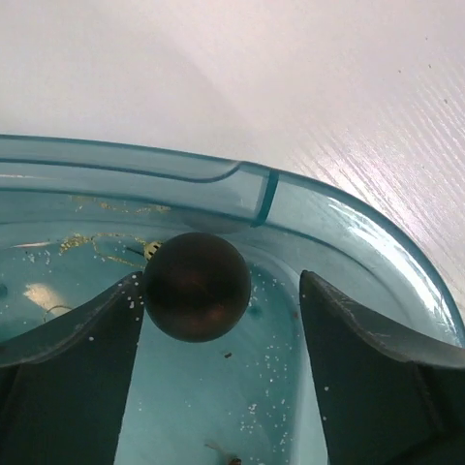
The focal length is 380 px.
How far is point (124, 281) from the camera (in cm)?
13.2
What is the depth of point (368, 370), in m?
0.08
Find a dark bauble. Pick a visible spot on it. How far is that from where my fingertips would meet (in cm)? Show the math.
Where the fingertips would meet: pixel (221, 280), depth ~ 14.9 cm
Dark bauble: pixel (196, 278), depth ~ 14.6 cm
Ahead = object depth - fingertip depth = 14.6 - 14.9 = -0.3 cm
Right of the fingertips ~ -1.0 cm
Down from the fingertips ~ -0.1 cm
Straight-line distance = sqrt(ahead**2 + right**2 + down**2) = sqrt((-0.3)**2 + (-1.0)**2 + (-0.1)**2) = 1.0 cm
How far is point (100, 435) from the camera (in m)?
0.10
